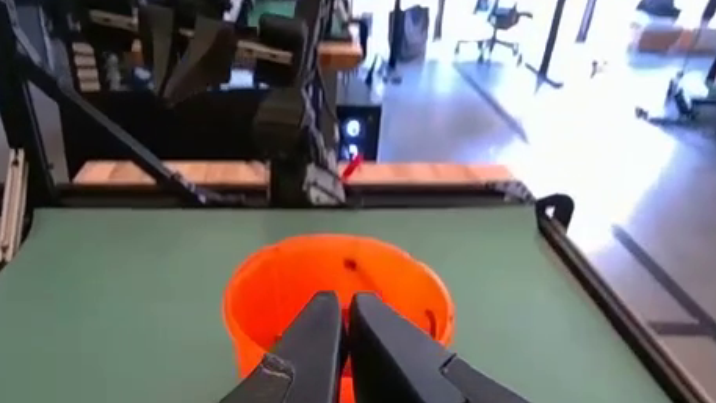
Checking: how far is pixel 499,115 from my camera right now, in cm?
~389.6 cm
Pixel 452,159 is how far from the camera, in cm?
~317.7 cm
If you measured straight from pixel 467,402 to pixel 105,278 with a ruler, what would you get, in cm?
~63.5 cm
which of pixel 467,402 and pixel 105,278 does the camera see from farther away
Pixel 105,278
